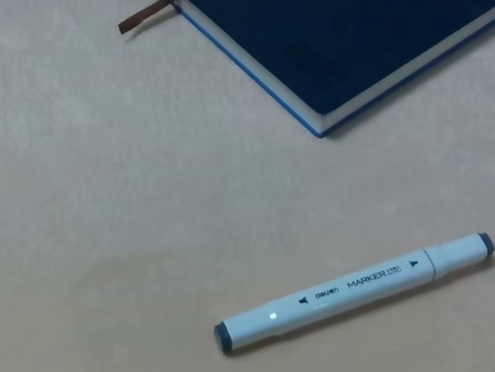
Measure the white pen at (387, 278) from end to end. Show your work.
Real size ≈ 15.0 cm
Opposite edges: (217, 338), (492, 242)
Size in the image = √((492 - 217)² + (338 - 242)²) = 291 px
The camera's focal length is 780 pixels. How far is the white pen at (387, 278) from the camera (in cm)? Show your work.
Depth = focal length · real size / size in the image = 780 · 15.0 / 291 = 40.2 cm
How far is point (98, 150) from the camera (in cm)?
42.7
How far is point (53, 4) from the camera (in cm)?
48.4
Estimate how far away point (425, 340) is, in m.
0.378
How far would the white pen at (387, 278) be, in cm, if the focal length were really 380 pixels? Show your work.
Depth = focal length · real size / size in the image = 380 · 15.0 / 291 = 19.6 cm
